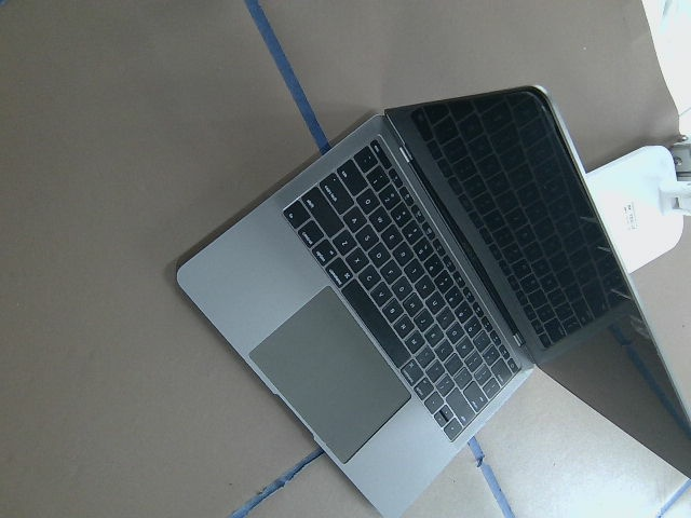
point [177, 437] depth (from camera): 38.1 centimetres.
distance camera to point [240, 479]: 40.5 centimetres.
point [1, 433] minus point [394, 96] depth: -9.3 centimetres.
